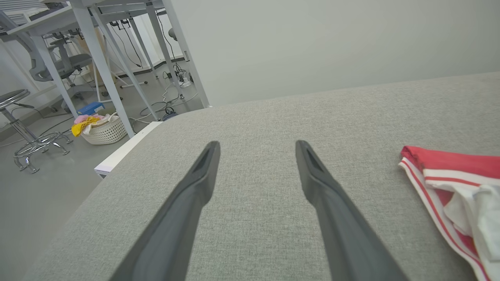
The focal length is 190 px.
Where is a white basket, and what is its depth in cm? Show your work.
Pixel: (106, 134)
Opposite edges: (100, 125), (107, 143)
Apparent size = √((107 - 100)² + (143 - 125)²) = 19 px
Actual size ≈ 12.8 cm
Depth = focal length × actual size / apparent size = 190 × 12.8 / 19 = 128.0 cm
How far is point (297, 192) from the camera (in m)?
0.212
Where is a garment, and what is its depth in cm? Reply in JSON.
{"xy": [454, 178], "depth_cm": 16.1}
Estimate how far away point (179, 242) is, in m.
0.059
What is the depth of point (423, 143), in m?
0.221
